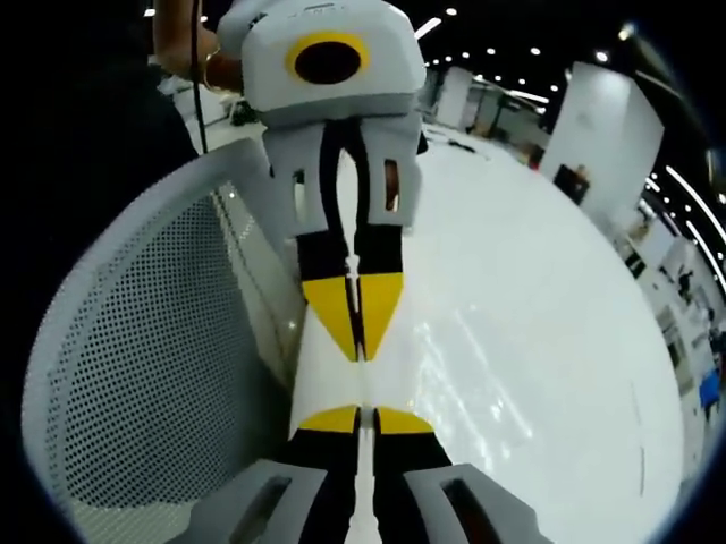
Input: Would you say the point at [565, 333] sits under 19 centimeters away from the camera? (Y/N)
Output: N.
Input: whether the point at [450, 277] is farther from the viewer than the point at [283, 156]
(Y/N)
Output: Y.
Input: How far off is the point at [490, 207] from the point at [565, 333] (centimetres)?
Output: 33.4 centimeters.
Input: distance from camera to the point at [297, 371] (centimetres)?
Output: 19.6 centimeters.
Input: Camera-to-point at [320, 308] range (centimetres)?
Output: 11.9 centimeters.
